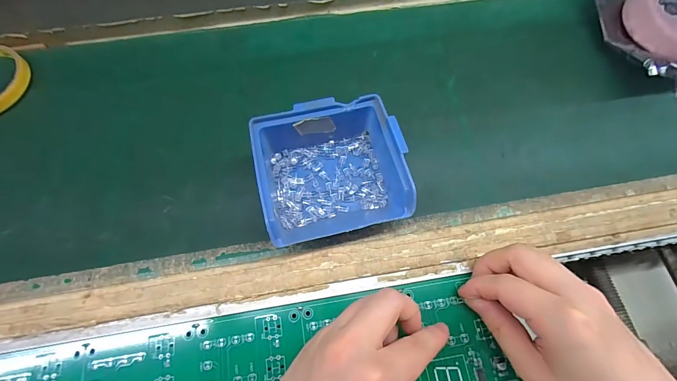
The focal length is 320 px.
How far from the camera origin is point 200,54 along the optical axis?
1.051 ft

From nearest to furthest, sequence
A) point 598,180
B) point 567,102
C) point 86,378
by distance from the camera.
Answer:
point 86,378, point 598,180, point 567,102

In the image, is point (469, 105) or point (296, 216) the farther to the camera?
point (469, 105)

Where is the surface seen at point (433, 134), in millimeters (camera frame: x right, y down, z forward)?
(85, -50, 284)

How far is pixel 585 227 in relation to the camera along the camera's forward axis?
0.825 feet

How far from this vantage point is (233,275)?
0.775 feet

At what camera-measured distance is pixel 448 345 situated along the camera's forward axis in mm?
232

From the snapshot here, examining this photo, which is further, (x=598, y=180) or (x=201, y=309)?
(x=598, y=180)

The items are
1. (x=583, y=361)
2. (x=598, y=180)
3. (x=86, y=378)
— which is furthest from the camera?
(x=598, y=180)

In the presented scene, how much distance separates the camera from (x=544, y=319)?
177 millimetres

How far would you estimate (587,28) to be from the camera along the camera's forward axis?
31.7 cm

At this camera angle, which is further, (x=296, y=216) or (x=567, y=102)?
(x=567, y=102)

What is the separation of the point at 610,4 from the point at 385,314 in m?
0.392

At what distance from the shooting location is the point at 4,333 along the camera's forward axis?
223 mm

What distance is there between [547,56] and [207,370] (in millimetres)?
405

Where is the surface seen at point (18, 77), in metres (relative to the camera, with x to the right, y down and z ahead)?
(-0.296, -0.104, 0.292)

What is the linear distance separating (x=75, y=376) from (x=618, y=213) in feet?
1.397

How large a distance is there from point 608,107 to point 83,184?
0.476 meters

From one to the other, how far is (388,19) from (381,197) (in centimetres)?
20.2

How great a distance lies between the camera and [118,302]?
229 mm

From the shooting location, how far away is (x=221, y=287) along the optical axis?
0.761ft

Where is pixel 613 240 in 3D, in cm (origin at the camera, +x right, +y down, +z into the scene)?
(22.0, 4.0, 25.3)

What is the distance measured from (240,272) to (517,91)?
29.4cm
